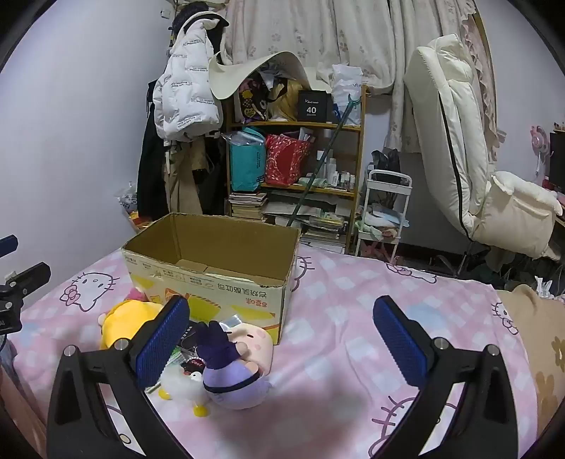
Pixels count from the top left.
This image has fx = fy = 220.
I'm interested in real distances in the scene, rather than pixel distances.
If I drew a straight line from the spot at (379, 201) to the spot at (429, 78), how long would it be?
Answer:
About 0.704 m.
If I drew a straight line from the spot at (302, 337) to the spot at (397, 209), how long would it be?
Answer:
About 1.014 m.
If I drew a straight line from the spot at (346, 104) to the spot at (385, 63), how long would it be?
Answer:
About 0.412 m.
